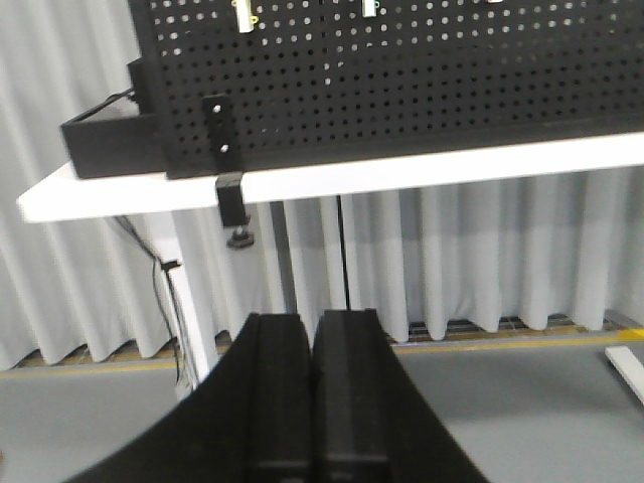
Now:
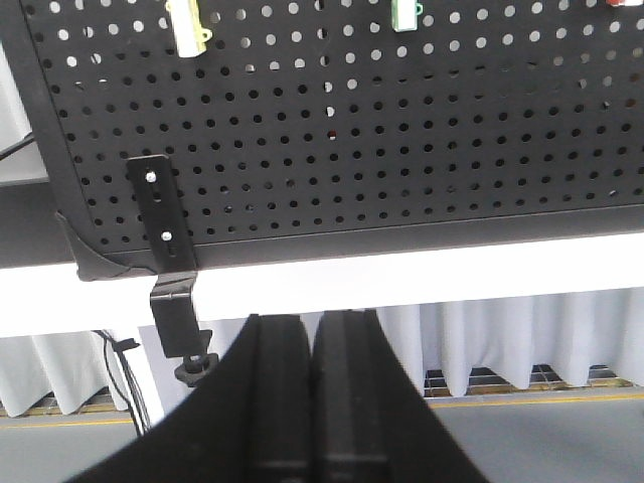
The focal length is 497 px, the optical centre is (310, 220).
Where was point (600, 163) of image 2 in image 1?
[490, 98]
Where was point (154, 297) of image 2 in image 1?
[217, 184]
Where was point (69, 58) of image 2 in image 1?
[173, 34]
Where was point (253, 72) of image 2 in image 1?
[281, 42]
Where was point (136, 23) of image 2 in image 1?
[213, 13]
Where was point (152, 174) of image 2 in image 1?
[217, 107]
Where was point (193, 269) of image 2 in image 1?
[241, 170]
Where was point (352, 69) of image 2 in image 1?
[340, 40]
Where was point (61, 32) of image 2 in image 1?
[170, 18]
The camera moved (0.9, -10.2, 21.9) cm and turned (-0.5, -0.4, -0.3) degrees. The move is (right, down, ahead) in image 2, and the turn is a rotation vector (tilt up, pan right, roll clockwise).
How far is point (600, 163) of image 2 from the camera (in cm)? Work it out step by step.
Match in image 1: (490, 98)
Lens distortion: small
With the camera's turn undone = (490, 98) rotated by (0.5, 0.4, 0.3) degrees = (495, 94)
Parallax in x = 495 − 600 = -105 px
Pixels from centre = 495 − 310 = 185 px
Depth = (focal length × move right − pixels from centre × move ahead) / parallax = (497 × 0.9 − 185 × 21.9) / (-105) = (447.3 − 4051.5) / (-105) = -3604.2 / (-105) = 34.3 cm
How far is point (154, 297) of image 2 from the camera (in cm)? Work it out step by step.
Match in image 1: (217, 184)
Lens distortion: small
With the camera's turn undone = (217, 184) rotated by (0.5, 0.4, 0.3) degrees = (221, 179)
Parallax in y = 179 − 297 = -118 px
Pixels from centre = 179 − 220 = -41 px
Depth = (focal length × move down − pixels from centre × move ahead) / parallax = (497 × (-10.2) − (-41) × 21.9) / (-118) = (-5069.4 − (-897.9)) / (-118) = -4171.5 / (-118) = 35.4 cm
